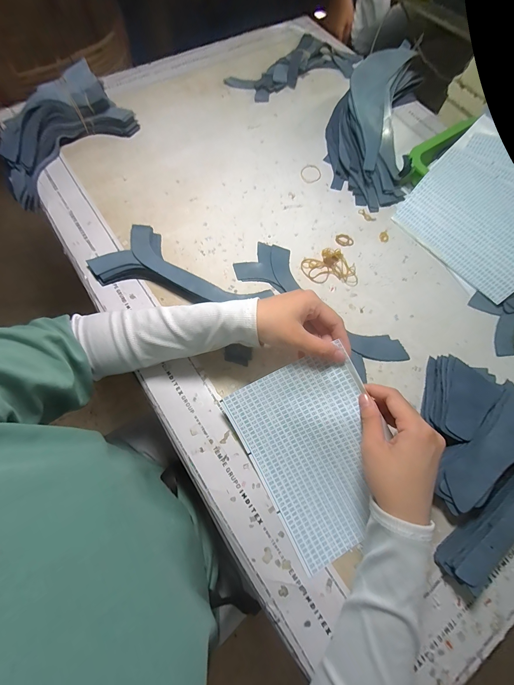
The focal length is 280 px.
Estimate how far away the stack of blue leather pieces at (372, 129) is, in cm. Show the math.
Opposite edges: (388, 48), (372, 212)
Actual size ≈ 29.6 cm
Size in the image = √((388 − 372)² + (212 − 48)²) = 165 px
Distance from the camera = focal length × actual size ÷ size in the image = 280 × 29.6 ÷ 165 = 50.2 cm
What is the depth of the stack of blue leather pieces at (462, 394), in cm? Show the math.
Opposite edges: (428, 359), (494, 405)
Actual size ≈ 9.9 cm
Size in the image = √((494 − 428)² + (405 − 359)²) = 80 px
Distance from the camera = focal length × actual size ÷ size in the image = 280 × 9.9 ÷ 80 = 34.6 cm
